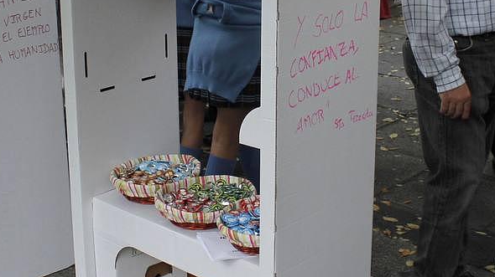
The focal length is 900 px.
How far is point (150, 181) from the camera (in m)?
3.057
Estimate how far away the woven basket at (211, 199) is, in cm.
283.0
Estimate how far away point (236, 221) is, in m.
2.637
